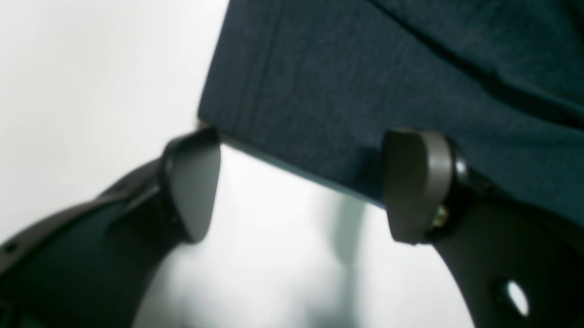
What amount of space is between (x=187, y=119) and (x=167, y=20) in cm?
3.9

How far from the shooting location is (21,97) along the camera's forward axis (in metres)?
0.110

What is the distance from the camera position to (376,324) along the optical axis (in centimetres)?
14.9

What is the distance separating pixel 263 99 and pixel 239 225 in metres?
0.059

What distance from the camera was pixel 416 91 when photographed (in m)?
0.135

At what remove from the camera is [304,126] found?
4.90 inches

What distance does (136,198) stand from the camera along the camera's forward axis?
0.072 meters

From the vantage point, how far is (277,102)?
12.2 centimetres

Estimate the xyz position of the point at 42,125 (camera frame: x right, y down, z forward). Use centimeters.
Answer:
(-10.0, -1.6, 11.3)

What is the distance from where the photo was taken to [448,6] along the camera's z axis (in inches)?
5.06

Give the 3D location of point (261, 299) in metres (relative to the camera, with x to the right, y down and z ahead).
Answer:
(-0.015, 0.069, 0.139)

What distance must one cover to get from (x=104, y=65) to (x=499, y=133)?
19.1cm

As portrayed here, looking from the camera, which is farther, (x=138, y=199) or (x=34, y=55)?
(x=34, y=55)

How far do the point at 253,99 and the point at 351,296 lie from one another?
0.113 metres

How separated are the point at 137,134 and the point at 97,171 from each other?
0.077ft

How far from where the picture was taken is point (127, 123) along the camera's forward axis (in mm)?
117

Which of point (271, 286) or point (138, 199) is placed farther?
point (271, 286)

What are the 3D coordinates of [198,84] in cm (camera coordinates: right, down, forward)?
(-3.9, -3.3, 11.7)

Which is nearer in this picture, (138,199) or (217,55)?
(138,199)

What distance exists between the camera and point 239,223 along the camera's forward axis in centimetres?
13.0

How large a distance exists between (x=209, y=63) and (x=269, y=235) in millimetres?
82
